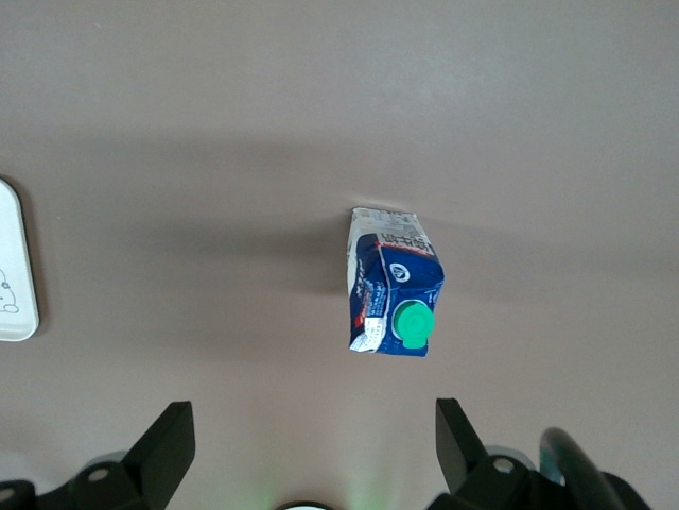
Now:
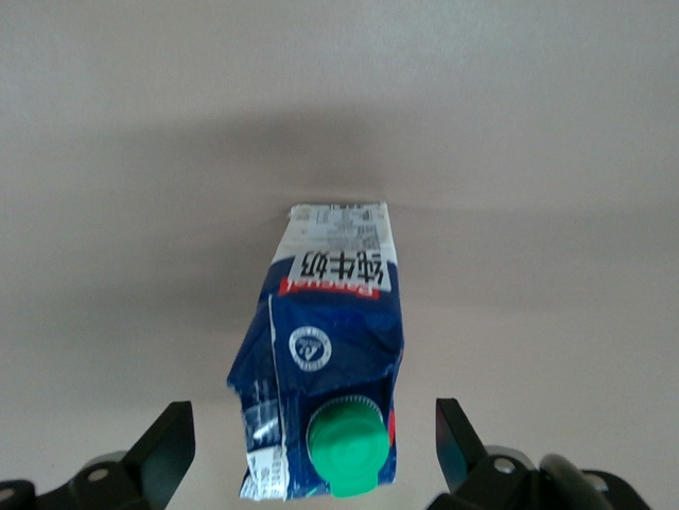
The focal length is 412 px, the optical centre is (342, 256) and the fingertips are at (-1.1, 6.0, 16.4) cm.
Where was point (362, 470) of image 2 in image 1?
[419, 335]
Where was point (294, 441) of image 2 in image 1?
[389, 315]
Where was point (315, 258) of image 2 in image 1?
[388, 235]
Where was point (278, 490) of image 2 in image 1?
[376, 341]
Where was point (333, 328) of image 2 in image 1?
[409, 266]
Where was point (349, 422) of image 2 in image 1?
[416, 309]
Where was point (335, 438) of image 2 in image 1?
[409, 316]
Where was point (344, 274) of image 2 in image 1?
[408, 244]
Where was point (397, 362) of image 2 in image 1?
[440, 284]
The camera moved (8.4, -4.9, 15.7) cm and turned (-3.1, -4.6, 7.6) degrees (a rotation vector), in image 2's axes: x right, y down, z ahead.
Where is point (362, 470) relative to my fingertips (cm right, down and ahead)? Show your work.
Match in image 1: (419, 335)
Lens distortion: small
With the camera's turn undone = (419, 335) rotated by (3.1, 4.6, -7.6) degrees = (461, 300)
Parallax in y = 300 − 470 = -170 px
Pixels from centre = 300 − 256 = 44 px
Depth = (focal length × move down − pixels from centre × move ahead) ÷ parallax = (412 × (-4.9) − 44 × 15.7) ÷ (-170) = (-2018.8 − 690.8) ÷ (-170) = -2709.6 ÷ (-170) = 15.9 cm
Right of the camera = (x − centre x) × depth ÷ focal length = (362 − 342) × 15.9 ÷ 412 = 0.8 cm
Down from the camera = (y − centre y) × depth ÷ focal length = (470 − 256) × 15.9 ÷ 412 = 8.3 cm
Offset = (right, down, depth) − fingertips = (0.8, 8.3, 15.9) − (-1.1, 6.0, 16.4) = (1.9, 2.3, -0.5) cm
Is that point where the fingertips would close? no
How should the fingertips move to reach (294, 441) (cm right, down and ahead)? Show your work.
Match in image 1: (389, 315)
Lens distortion: small
With the camera's turn undone = (389, 315) rotated by (3.1, 4.6, -7.6) degrees = (428, 284)
Parallax in y = 284 − 441 = -157 px
Pixels from centre = 284 − 256 = 28 px
Depth = (focal length × move down − pixels from centre × move ahead) ÷ parallax = (412 × (-4.9) − 28 × 15.7) ÷ (-157) = (-2018.8 − 439.6) ÷ (-157) = -2458.4 ÷ (-157) = 15.7 cm
Right of the camera = (x − centre x) × depth ÷ focal length = (294 − 342) × 15.7 ÷ 412 = -1.8 cm
Down from the camera = (y − centre y) × depth ÷ focal length = (441 − 256) × 15.7 ÷ 412 = 7.0 cm
Offset = (right, down, depth) − fingertips = (-1.8, 7.0, 15.7) − (-1.1, 6.0, 16.4) = (-0.7, 1.0, -0.7) cm
Is that point where the fingertips would close? maybe
